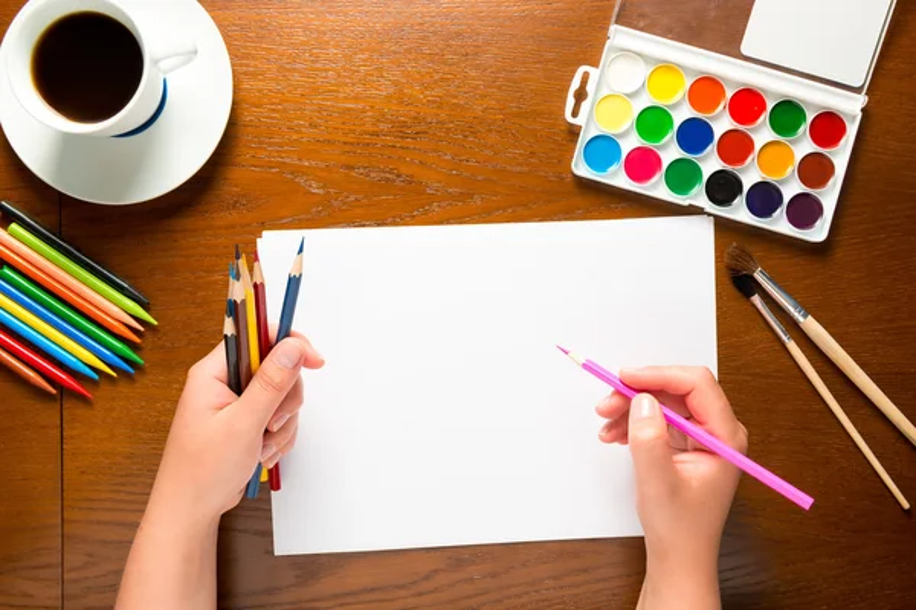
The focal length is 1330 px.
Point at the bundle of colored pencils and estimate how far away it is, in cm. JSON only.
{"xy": [254, 334], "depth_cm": 78.7}
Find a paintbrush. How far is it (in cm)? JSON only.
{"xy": [817, 383], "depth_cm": 89.0}
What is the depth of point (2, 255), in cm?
87.4
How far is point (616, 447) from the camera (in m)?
0.899
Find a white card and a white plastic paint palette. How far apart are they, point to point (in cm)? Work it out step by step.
White card: pixel (477, 375), depth ≈ 89.8 cm
White plastic paint palette: pixel (713, 133), depth ≈ 88.4 cm
Gap in the image plane ≈ 22.6 cm
Depth gap = 89.8 − 88.4 = 1.4 cm
Total distance = √(gap in the image plane² + depth gap²) = √(22.6² + 1.4²) = 22.6 cm
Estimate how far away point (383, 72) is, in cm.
88.4
